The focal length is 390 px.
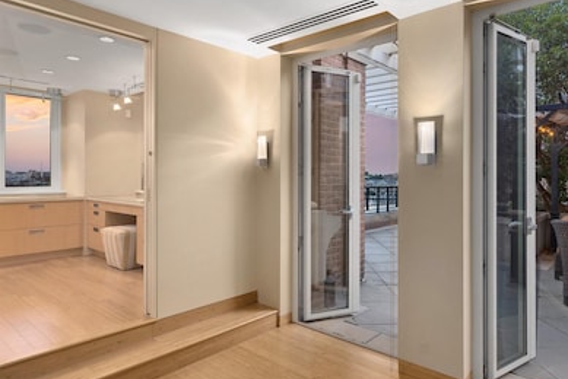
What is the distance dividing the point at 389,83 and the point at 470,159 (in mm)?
4527

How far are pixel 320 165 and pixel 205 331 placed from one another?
188 centimetres

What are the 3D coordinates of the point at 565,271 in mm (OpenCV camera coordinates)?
(3056, 894, 3920)

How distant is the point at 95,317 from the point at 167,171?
1.39 meters

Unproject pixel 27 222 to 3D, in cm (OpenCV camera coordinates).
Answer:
(-352, 45, 590)

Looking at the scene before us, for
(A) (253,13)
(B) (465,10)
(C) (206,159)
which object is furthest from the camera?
(C) (206,159)

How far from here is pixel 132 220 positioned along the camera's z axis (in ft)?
20.3

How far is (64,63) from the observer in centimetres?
517

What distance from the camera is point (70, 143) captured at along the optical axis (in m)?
6.76

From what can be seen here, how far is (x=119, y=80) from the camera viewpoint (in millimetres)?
6017

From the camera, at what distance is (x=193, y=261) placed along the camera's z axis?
3.65 metres

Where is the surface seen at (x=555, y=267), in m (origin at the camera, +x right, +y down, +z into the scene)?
(3.70, 1.06, 4.94)

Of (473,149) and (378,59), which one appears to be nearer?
(473,149)

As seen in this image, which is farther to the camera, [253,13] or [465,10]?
[253,13]

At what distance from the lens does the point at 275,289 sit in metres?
3.94

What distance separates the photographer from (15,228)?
228 inches

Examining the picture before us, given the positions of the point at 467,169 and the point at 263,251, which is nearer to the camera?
the point at 467,169

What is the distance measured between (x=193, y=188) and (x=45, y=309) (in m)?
1.74

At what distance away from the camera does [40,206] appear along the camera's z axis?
19.7ft

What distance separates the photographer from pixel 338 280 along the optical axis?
412 centimetres

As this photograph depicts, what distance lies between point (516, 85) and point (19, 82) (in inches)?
261

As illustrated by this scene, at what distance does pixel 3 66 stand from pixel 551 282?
7.59 meters

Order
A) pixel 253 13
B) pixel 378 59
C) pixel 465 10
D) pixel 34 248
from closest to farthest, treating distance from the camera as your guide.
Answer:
pixel 465 10 < pixel 253 13 < pixel 378 59 < pixel 34 248
